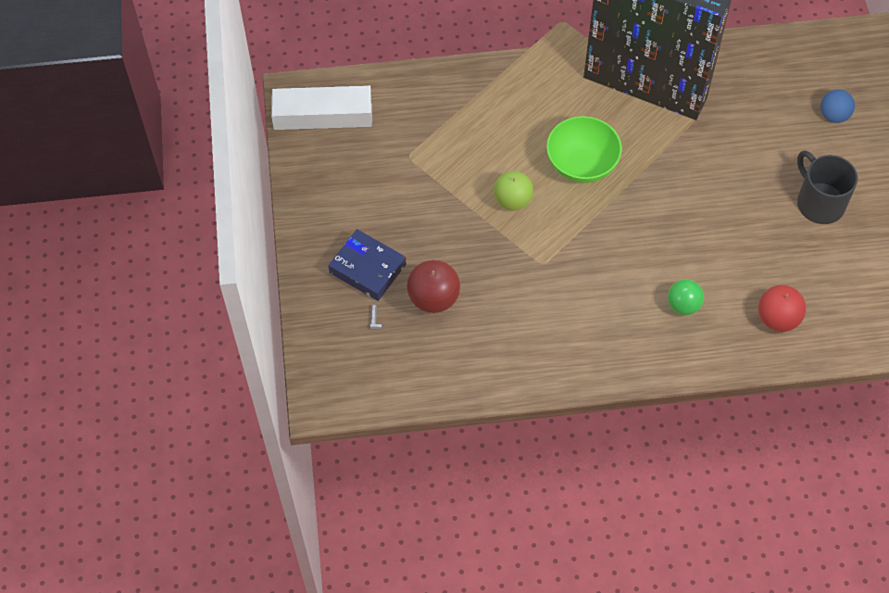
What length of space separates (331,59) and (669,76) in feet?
4.84

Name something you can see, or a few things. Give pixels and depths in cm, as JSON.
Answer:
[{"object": "ball", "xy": [837, 106], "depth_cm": 255.3}]

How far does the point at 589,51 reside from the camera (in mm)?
2575

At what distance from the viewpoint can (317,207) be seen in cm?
252.5

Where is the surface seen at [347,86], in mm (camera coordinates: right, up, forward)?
(-164, 355, 2587)

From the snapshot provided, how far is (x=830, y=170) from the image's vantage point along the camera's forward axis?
249.9cm

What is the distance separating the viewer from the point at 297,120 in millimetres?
2575

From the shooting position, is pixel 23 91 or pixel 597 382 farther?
pixel 23 91

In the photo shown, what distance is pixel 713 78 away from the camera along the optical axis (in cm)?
264.3

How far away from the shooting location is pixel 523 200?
8.133 feet

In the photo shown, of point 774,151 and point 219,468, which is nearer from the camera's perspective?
point 774,151

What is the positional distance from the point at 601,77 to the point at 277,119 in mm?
558

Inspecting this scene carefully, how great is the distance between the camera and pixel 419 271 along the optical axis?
2.38 meters

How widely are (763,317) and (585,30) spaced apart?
65.33 inches

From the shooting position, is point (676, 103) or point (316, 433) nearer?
point (316, 433)

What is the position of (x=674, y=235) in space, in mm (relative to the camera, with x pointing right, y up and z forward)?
(376, 99, 2495)

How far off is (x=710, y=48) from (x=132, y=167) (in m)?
1.61

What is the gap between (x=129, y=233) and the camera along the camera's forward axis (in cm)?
359.8
